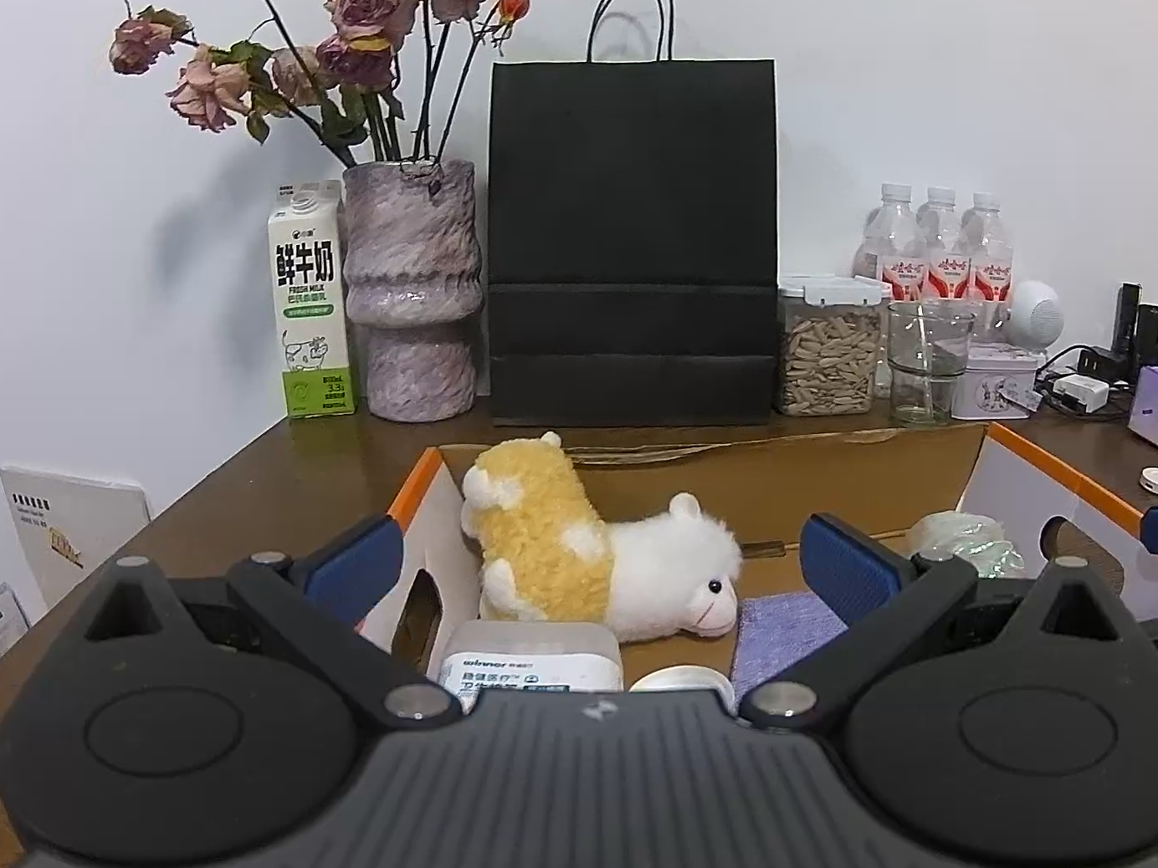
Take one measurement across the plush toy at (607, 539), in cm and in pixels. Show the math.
Real size ≈ 13.2 cm
Endpoints: (462, 515), (740, 562)
Size in pixels = sqrt((740 - 462)^2 + (562 - 515)^2) = 282 px
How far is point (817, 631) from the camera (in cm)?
25.1
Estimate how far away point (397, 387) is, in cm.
56.3
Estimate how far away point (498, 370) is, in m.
0.553
